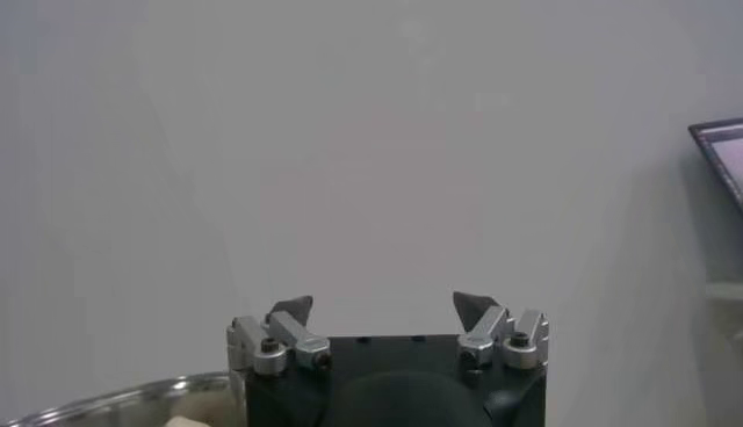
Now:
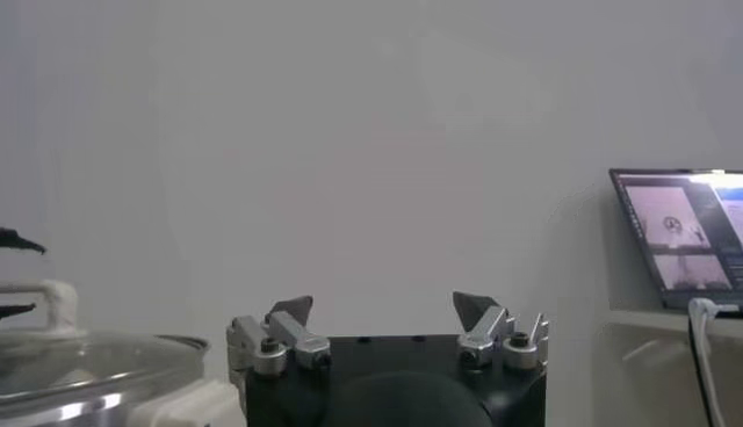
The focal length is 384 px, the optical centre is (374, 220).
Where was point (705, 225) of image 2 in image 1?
out of view
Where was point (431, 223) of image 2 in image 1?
[493, 214]
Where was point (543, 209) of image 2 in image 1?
[616, 182]
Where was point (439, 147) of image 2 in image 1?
[491, 132]
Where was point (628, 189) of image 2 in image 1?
[716, 146]
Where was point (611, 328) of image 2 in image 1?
[712, 304]
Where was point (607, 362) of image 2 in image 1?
[713, 341]
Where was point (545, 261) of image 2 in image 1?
[624, 238]
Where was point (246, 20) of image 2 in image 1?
[273, 33]
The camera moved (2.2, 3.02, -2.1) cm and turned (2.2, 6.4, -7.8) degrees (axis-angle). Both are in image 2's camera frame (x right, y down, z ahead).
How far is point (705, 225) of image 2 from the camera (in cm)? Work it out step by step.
Same point in image 1: out of view, so can't triangulate
Depth ≈ 62.4 cm
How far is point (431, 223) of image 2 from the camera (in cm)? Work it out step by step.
Same point in image 1: (493, 214)
Lens distortion: small
With the camera's turn undone = (493, 214) rotated by (-2.2, -6.4, 7.8) degrees = (446, 242)
Shift in y = 242 - 223 = 19 px
Pixels from centre = 242 - 220 = 22 px
Depth = (focal length * move down - pixels from centre * move ahead) / shift = (384 * 3.02 - 22 * (-2.1)) / 19 = (1159.68 - (-46.2)) / 19 = 1205.88 / 19 = 63.5 cm
